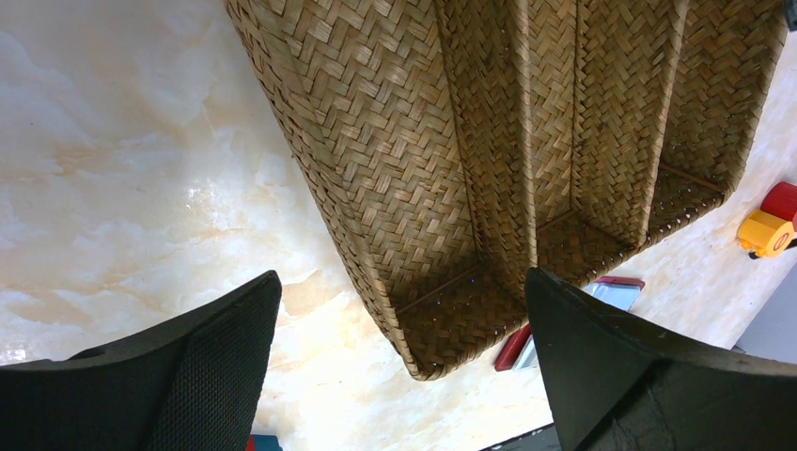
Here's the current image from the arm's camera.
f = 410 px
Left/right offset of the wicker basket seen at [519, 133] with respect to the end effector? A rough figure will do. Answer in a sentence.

My estimate is 48mm right.

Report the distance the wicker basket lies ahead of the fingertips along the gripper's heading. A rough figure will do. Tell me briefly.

Looks like 58mm.

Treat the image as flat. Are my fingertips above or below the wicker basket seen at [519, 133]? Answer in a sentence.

In the image, the fingertips are below the wicker basket seen at [519, 133].

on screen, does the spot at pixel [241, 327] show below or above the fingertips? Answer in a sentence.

In the photo, the spot at pixel [241, 327] is below the fingertips.

